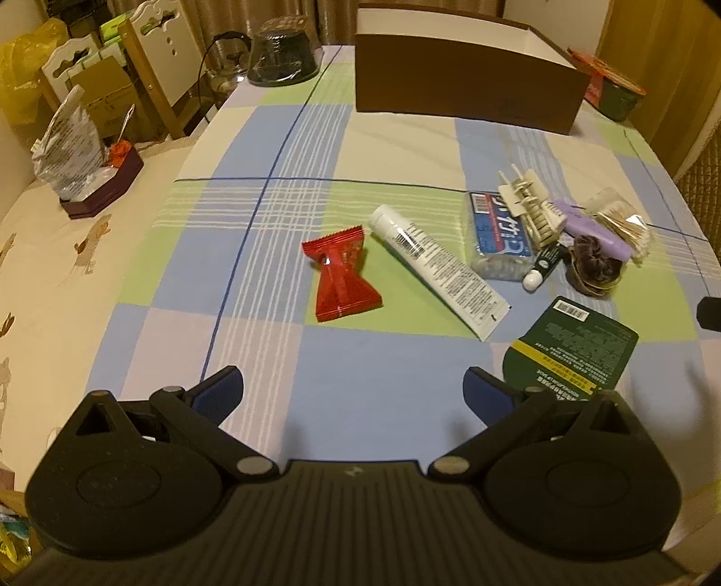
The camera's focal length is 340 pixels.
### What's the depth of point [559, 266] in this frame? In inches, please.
10.9in or so.

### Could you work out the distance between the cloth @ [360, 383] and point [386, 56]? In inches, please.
Estimated: 14.3in.

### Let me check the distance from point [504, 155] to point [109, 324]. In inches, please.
My estimate is 18.5in.

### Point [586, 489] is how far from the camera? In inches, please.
The camera is 1.7in from point [586, 489].

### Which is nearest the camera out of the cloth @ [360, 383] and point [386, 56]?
The cloth @ [360, 383] is nearer the lens.

